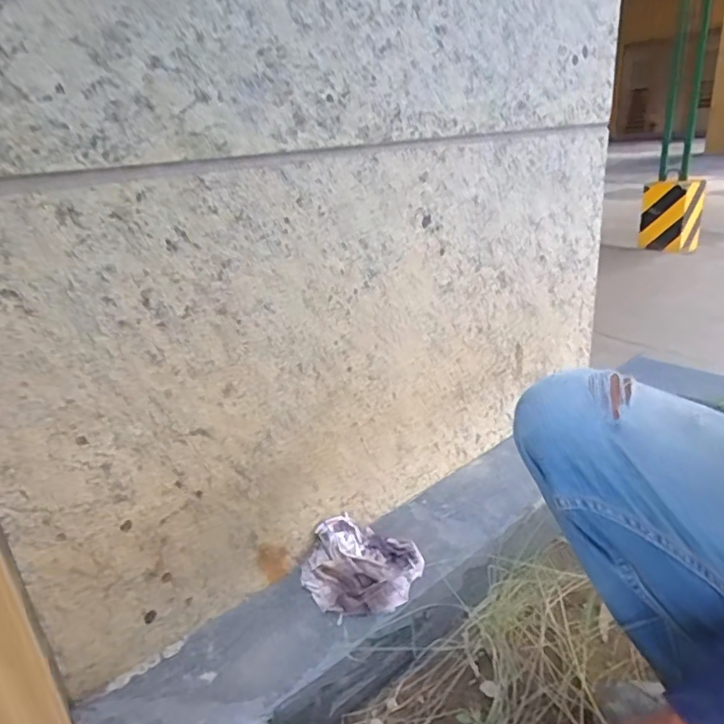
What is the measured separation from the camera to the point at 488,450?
0.999 metres

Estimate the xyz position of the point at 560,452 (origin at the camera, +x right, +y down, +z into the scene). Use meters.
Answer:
(0.169, 0.077, 0.468)

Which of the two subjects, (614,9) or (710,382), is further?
(710,382)

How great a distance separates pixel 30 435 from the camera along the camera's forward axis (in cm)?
49.4

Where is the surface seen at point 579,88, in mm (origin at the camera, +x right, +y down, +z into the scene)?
(353, -445, 895)

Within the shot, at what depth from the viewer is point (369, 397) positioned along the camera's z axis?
76.7cm

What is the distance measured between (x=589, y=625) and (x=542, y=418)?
1.455 feet

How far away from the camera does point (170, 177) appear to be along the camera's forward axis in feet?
1.696

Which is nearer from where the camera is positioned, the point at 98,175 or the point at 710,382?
the point at 98,175

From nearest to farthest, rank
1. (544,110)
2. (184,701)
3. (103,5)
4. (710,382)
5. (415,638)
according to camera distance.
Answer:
1. (103,5)
2. (184,701)
3. (415,638)
4. (544,110)
5. (710,382)

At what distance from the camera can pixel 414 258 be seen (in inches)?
29.70

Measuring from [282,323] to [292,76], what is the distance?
26.1 cm

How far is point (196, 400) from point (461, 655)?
0.472m

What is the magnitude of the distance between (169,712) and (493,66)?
878 mm

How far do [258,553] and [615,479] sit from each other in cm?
44.8

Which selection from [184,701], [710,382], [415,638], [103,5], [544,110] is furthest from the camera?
[710,382]

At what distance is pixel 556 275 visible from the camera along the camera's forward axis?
100.3cm

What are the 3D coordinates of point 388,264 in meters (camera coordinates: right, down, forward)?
(0.034, -0.128, 0.724)

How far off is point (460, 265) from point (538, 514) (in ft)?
1.279

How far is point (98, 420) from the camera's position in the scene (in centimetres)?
53.0

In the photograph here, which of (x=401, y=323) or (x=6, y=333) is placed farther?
(x=401, y=323)

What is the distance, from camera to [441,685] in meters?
0.691

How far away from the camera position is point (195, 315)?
569 mm
